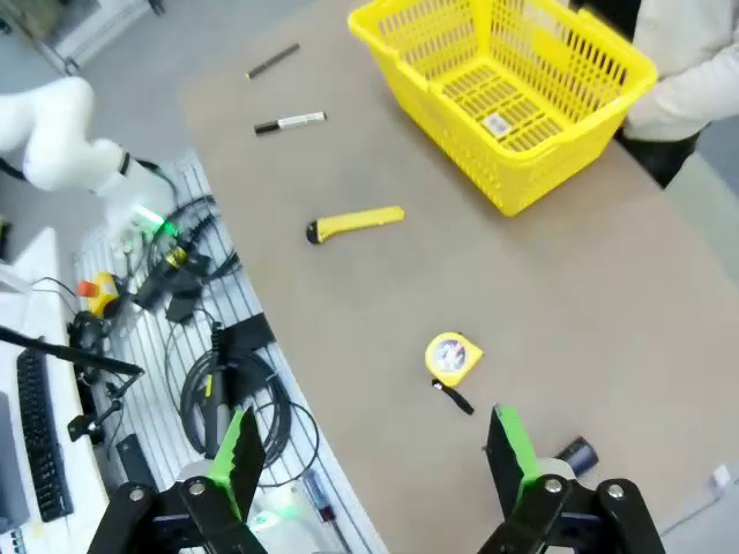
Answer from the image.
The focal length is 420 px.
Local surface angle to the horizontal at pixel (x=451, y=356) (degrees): 2
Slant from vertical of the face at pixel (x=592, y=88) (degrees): 7
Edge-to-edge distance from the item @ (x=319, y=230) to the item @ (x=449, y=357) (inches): 7
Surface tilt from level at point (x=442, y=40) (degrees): 84
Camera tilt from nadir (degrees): 25
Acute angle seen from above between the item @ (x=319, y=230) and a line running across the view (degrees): 12
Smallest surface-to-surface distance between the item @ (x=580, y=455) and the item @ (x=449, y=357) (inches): 6
